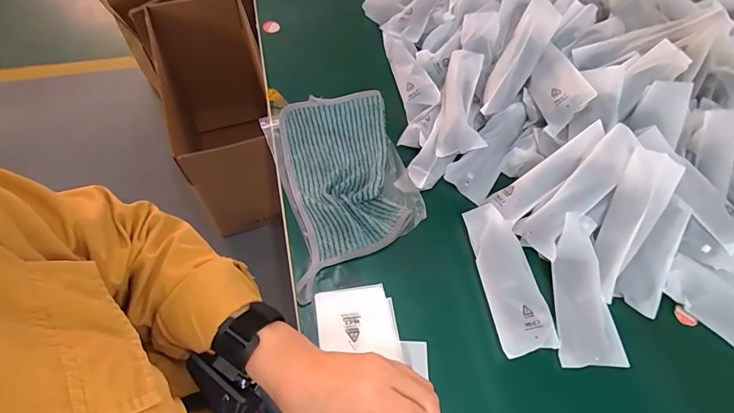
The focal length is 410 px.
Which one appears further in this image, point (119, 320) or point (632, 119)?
point (632, 119)

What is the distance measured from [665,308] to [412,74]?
1.316 ft

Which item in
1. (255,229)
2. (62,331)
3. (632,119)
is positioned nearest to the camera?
(62,331)

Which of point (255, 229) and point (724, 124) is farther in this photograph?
point (255, 229)

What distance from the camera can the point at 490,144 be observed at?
0.496 meters

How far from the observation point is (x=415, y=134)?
50.5 cm

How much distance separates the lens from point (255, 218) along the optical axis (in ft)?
4.056

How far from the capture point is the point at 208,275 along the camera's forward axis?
0.346 metres

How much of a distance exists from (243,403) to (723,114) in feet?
1.796

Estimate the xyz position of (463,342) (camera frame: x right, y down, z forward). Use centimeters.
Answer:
(9.6, 13.6, 41.0)

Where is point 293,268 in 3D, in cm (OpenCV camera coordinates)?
(-8.1, 6.7, 45.1)

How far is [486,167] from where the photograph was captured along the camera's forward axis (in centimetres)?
49.5

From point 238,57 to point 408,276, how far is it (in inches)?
42.59

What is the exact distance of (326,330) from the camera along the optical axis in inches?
16.27

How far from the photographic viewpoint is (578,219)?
1.430ft

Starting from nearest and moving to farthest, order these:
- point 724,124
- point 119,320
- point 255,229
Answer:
point 119,320 → point 724,124 → point 255,229

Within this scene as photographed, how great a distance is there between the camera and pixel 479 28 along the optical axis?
0.537 meters

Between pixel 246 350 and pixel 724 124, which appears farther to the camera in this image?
pixel 724 124

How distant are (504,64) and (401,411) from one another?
41.6 cm

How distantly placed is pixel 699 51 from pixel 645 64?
61mm

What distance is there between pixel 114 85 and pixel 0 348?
5.448 feet

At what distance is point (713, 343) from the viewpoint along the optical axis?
0.434 meters

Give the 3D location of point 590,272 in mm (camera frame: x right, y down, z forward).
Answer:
(228, 67, 418)
